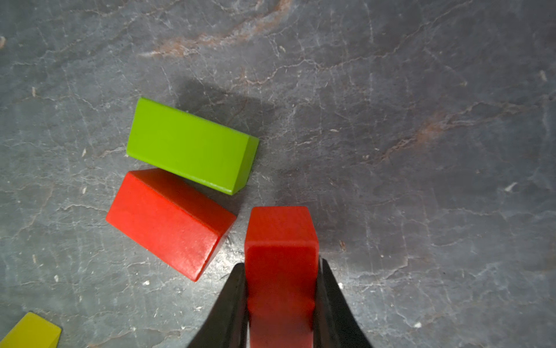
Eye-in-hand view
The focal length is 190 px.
Prompt: Please determine how far apart the spot at pixel (x=486, y=288) and the spot at pixel (x=362, y=84) are. I need it in cm. Say it as you would aloud.
Response: Fourteen centimetres

Prompt: Distance from the spot at pixel (x=180, y=204) to the spot at pixel (x=84, y=267)? I need it in cm. Say it as you would aloud.
Response: Eleven centimetres

Prompt: Work out whether the spot at pixel (x=350, y=18) or the spot at pixel (x=84, y=267) is the more distant one.
Response: The spot at pixel (x=84, y=267)

Prompt: Taking the spot at pixel (x=180, y=204) as the closer one, how much farther is the spot at pixel (x=76, y=143)? I need it in cm. Say it as you would aloud.
Response: Three centimetres

Prompt: I'd like the distance from the camera to the spot at pixel (x=362, y=84). I need it in cm. Say it as you would aloud.
Response: Twelve centimetres

Prompt: How far back from the lens is the spot at pixel (x=199, y=159)? I need it in cm. Say it as you would aloud.
Response: Ten centimetres

Prompt: What's the camera depth reading for the spot at pixel (x=486, y=288)? I need it in cm. Say it as you would aloud.
Response: Twelve centimetres

Prompt: Q: distance between the spot at pixel (x=199, y=159) and the spot at pixel (x=76, y=143)? I need it in cm. Say it as you would aloud.
Response: Eleven centimetres

